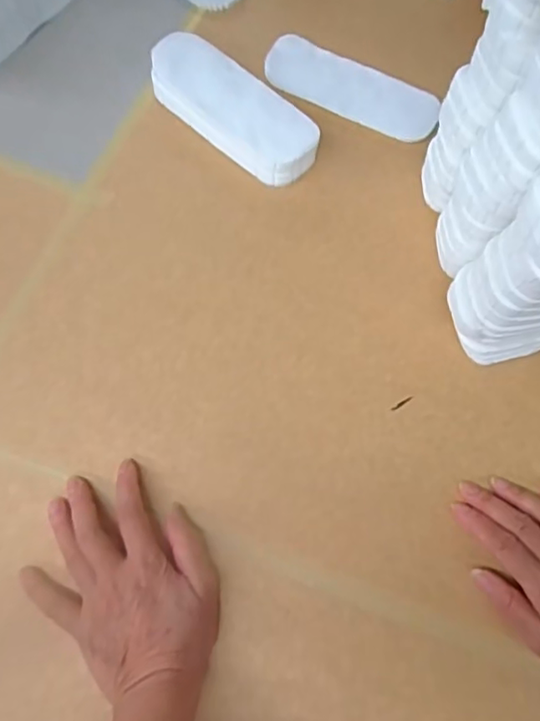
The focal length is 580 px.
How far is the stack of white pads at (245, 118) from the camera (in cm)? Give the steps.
Edges: (153, 47), (310, 167)
True span ~ 19.6 cm
Span in the image = sqrt((310 - 153)**2 + (167 - 47)**2) = 198 px
Distance from the camera = focal length * true span / span in the image = 580 * 19.6 / 198 = 57.4 cm
